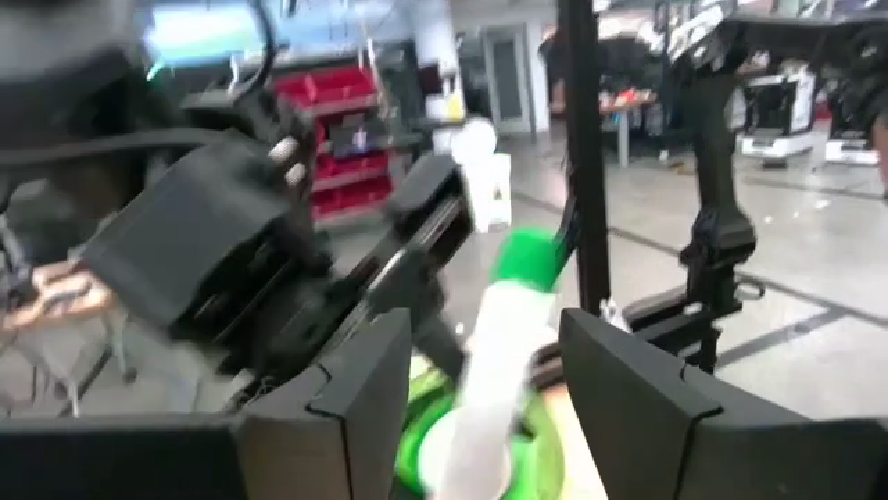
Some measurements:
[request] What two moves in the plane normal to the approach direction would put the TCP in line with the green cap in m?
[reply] 0.009 metres right, then 0.017 metres up
